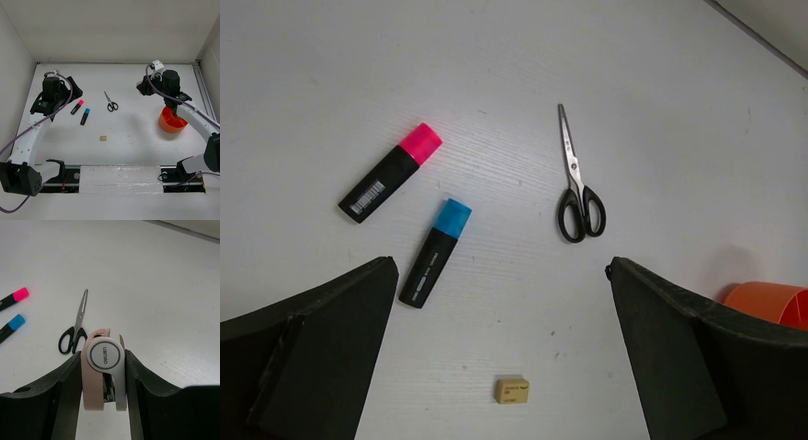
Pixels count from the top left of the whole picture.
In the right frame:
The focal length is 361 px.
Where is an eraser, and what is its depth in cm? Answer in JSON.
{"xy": [512, 390], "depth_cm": 37.2}
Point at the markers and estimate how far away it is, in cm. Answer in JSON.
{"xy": [391, 171], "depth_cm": 30.8}
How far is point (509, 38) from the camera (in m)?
0.373
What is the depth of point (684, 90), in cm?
49.8
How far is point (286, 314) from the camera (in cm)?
8.7
